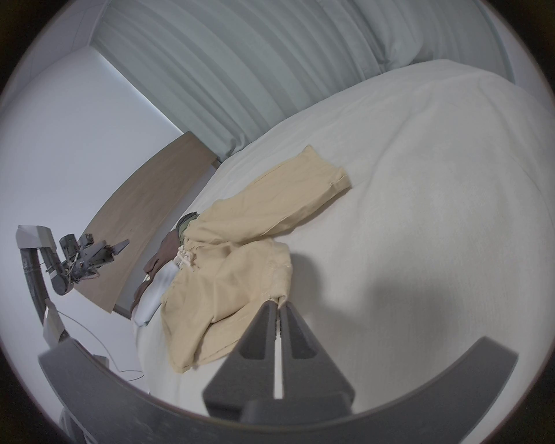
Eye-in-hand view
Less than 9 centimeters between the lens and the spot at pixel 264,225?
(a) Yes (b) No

b

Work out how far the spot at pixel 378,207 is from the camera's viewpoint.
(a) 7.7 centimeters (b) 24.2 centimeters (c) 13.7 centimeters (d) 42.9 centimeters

c

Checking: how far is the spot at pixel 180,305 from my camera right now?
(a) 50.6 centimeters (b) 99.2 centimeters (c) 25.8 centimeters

c

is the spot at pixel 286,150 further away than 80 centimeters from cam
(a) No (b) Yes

a

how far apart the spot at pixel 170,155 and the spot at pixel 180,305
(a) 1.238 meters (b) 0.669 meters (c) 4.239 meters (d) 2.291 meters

a

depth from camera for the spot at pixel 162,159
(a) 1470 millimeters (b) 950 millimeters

b

